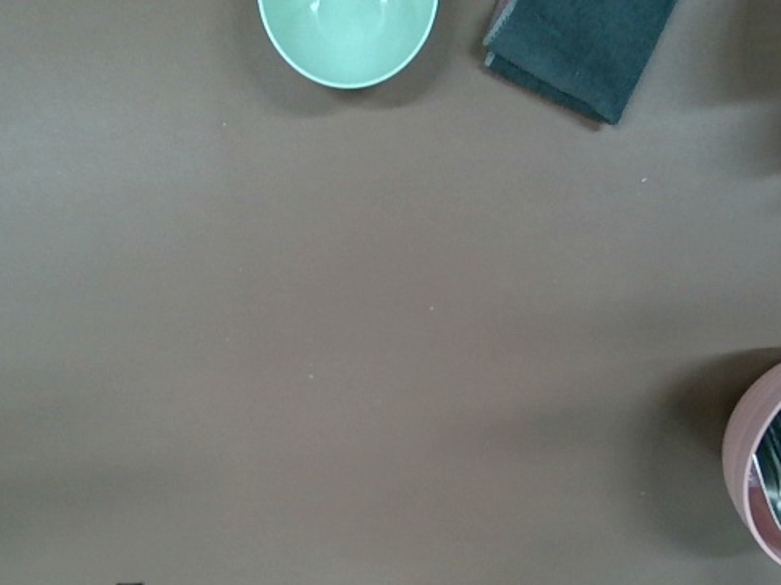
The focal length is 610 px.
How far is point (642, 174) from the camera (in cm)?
48.6
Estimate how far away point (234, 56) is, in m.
0.462
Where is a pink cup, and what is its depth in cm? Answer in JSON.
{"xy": [750, 446], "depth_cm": 47.3}
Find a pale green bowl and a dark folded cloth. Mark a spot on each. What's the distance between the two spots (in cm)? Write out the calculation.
Pale green bowl: pixel (345, 33), depth: about 45.0 cm
Dark folded cloth: pixel (582, 46), depth: about 44.9 cm
Gap across the image: about 17.6 cm
Depth gap = 45.0 - 44.9 = 0.1 cm
Straight-line distance = sqrt(gap across the image^2 + depth gap^2) = sqrt(17.6^2 + 0.1^2) = 17.6 cm
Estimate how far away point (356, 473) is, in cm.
55.4
